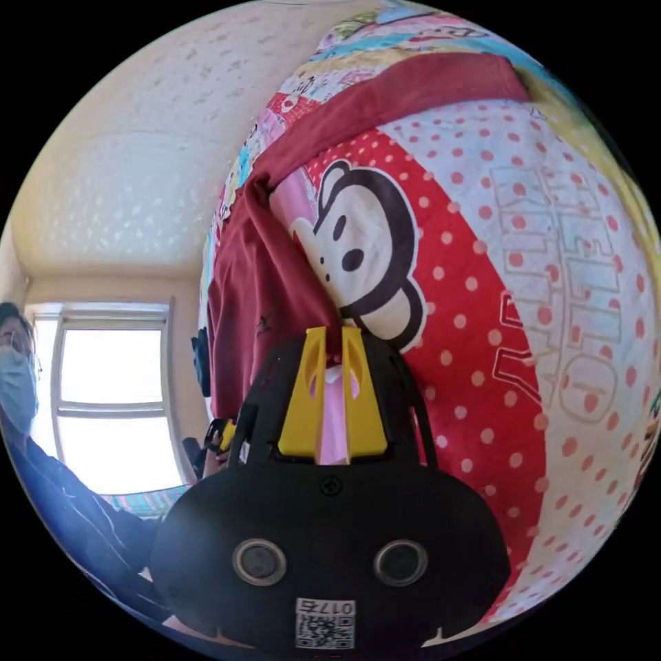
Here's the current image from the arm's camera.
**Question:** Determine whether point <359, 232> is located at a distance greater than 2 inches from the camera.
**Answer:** Yes.

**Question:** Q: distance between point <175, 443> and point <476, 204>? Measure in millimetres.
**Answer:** Around 1827 millimetres.

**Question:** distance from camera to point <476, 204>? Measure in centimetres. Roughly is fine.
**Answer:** Around 7 centimetres.

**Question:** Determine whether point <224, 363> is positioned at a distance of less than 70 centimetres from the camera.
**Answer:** Yes.

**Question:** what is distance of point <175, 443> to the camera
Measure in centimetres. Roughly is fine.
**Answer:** Around 105 centimetres.

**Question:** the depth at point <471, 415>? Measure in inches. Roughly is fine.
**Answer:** Around 3 inches.

